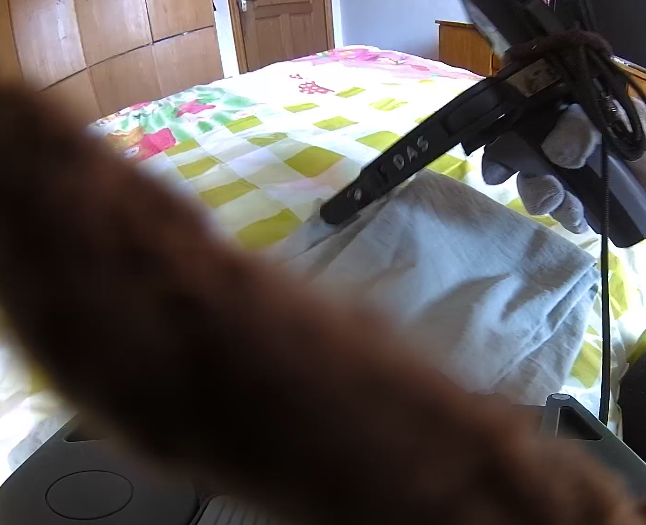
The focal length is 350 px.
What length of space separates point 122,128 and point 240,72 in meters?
2.17

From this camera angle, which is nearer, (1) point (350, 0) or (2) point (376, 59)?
(2) point (376, 59)

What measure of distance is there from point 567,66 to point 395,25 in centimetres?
273.9

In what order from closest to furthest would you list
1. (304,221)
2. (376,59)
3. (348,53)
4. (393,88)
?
(304,221)
(393,88)
(376,59)
(348,53)

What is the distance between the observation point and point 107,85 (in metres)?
1.62

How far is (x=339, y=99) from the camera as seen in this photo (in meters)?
0.61

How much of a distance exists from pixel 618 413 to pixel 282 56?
3.17 metres

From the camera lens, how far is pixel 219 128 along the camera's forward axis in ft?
1.79

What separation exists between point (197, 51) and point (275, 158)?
201.0 cm

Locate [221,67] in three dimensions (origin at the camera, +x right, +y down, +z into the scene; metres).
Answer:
(-0.674, -1.301, 1.984)

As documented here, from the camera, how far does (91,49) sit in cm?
142.9

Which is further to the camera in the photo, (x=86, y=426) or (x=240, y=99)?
(x=240, y=99)

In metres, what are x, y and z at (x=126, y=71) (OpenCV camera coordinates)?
(-1.191, -1.182, 1.640)

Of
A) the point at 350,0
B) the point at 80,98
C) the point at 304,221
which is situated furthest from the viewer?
the point at 350,0

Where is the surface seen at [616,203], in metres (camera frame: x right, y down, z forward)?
(0.163, -0.037, 0.142)

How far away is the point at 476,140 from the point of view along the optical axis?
0.17 metres

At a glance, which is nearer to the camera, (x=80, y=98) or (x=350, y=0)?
(x=80, y=98)

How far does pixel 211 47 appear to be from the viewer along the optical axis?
186.4cm

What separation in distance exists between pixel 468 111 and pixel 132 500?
0.643 ft

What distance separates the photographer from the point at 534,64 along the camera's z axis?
0.12 metres

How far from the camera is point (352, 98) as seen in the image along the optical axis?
60.4cm

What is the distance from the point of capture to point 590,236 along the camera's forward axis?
0.869 ft

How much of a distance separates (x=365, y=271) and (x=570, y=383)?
0.15 m
